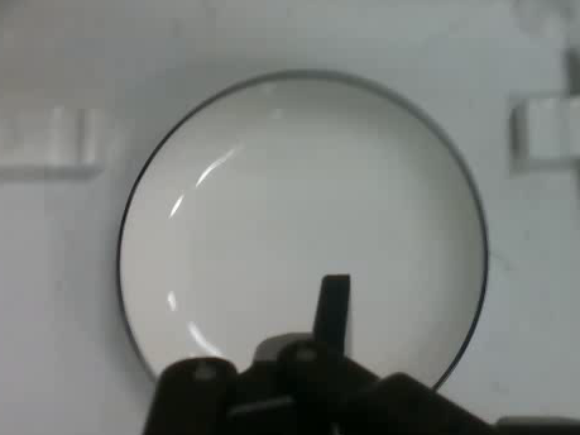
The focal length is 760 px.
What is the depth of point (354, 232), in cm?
41.0
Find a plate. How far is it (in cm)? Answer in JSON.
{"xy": [296, 178], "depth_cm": 41.3}
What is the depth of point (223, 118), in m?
0.406
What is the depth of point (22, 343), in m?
0.401
